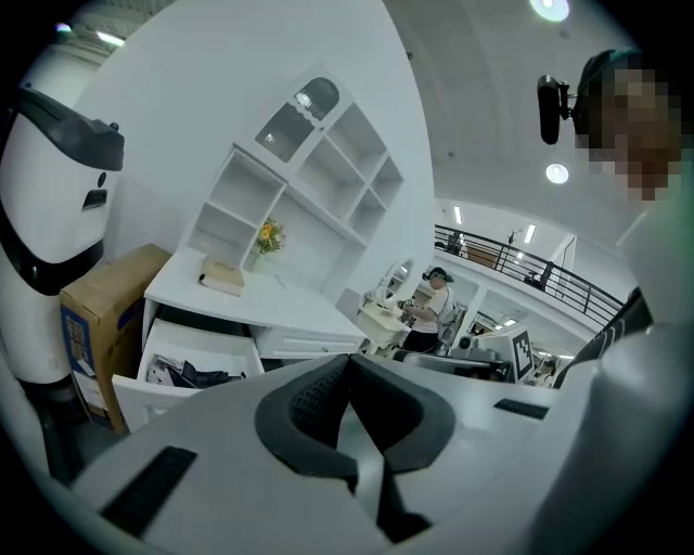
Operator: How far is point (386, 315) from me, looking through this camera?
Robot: 2078mm
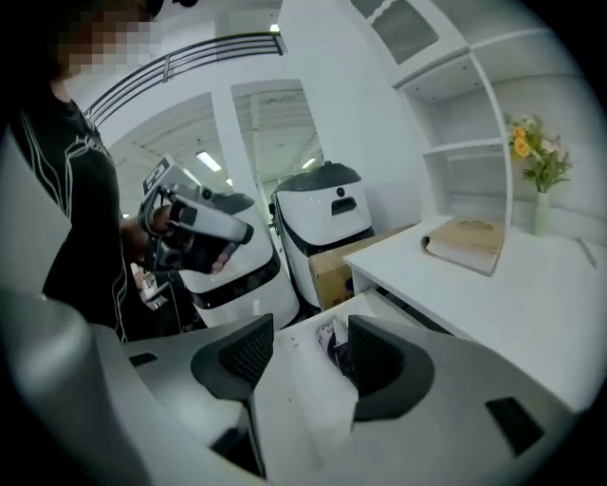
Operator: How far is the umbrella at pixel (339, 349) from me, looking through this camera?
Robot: 266mm
